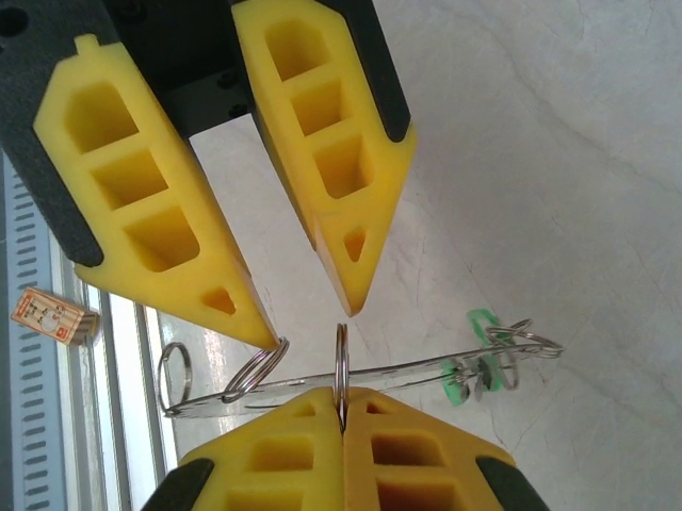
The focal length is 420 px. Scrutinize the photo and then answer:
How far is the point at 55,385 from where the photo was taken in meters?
0.337

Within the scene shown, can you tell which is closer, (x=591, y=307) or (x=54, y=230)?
(x=54, y=230)

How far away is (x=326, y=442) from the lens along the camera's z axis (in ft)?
0.224

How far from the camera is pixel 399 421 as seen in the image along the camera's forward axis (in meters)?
0.075

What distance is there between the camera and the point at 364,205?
3.29 inches

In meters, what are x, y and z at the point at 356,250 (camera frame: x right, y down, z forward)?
(0.004, -0.001, 0.087)

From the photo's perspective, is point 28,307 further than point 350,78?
Yes

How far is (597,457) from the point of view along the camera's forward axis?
291mm

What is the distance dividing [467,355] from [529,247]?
0.100 m

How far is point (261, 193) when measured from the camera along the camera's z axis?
1.189 ft

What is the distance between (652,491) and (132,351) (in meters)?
0.393

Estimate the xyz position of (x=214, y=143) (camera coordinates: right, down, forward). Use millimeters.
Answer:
(-110, -103, 378)

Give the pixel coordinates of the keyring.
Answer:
(416, 369)

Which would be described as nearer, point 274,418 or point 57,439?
point 274,418

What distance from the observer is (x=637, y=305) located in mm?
314

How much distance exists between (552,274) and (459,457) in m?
0.302

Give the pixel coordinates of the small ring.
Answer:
(341, 358)

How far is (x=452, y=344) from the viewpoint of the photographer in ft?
1.046

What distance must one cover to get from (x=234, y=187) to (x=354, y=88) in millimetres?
300
